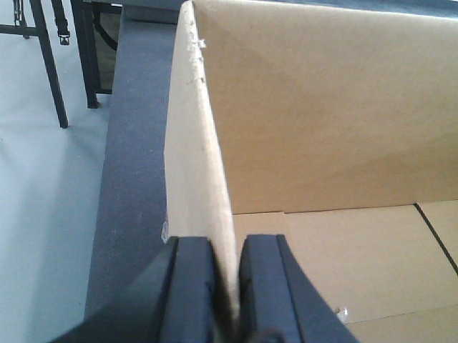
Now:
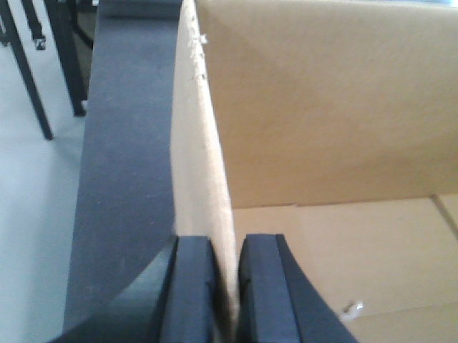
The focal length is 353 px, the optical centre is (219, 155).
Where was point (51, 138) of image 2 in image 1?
[67, 126]
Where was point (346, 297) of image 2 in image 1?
hidden
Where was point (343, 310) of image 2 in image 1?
hidden
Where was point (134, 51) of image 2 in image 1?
[152, 51]
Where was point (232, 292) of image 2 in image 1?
moved
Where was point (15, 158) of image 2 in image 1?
[32, 145]
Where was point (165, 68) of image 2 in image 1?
hidden
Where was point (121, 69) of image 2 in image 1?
[138, 68]
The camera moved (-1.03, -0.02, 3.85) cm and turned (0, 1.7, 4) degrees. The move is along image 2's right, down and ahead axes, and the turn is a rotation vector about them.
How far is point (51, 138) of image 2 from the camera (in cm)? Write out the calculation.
Same point in image 1: (67, 126)
Lens distortion: small
Corrected for the turn = (67, 126) rotated by (0, -1.7, -4) degrees = (53, 137)
Parallax in x = 53 - 51 = 2 px, too small to triangulate
Depth ≈ 161.8 cm
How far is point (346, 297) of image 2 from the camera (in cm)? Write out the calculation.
Same point in image 1: hidden, so can't triangulate
Depth ≈ 35.2 cm
